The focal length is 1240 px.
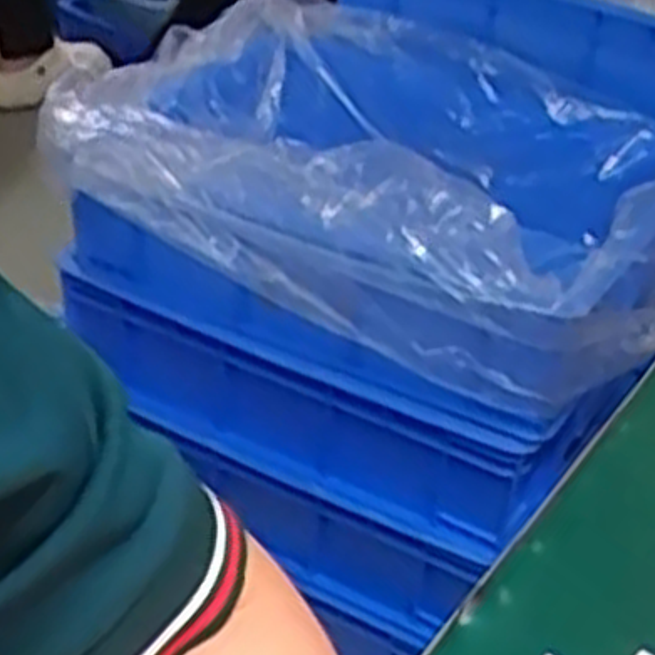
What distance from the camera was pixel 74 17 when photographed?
2.410 meters

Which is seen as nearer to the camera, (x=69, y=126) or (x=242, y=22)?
(x=69, y=126)

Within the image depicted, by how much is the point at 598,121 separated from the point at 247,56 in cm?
29.9

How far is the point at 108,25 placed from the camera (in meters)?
2.345

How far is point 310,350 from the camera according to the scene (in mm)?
860

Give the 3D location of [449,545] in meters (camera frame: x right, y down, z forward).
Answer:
(0.089, 0.158, 0.891)

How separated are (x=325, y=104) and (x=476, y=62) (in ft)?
0.482

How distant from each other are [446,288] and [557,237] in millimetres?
259

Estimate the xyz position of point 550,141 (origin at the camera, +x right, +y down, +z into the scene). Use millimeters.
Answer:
(179, -150, 995)

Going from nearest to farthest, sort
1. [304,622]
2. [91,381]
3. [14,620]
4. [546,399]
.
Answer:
[14,620], [91,381], [304,622], [546,399]

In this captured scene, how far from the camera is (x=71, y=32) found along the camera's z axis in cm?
243.5

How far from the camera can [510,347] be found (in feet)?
2.555

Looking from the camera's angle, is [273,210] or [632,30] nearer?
[273,210]

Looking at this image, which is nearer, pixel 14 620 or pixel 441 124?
pixel 14 620

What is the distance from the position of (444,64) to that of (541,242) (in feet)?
0.554

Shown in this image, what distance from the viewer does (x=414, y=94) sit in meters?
1.053

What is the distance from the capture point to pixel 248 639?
0.322 m

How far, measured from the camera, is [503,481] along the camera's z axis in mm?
839

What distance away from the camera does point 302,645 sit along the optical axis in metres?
0.328

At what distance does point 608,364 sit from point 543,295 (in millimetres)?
97

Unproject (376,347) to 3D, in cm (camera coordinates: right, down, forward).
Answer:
(3.3, 1.3, 82.6)

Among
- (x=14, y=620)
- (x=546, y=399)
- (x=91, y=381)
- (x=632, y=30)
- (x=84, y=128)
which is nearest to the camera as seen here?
(x=14, y=620)

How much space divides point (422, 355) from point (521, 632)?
425 mm
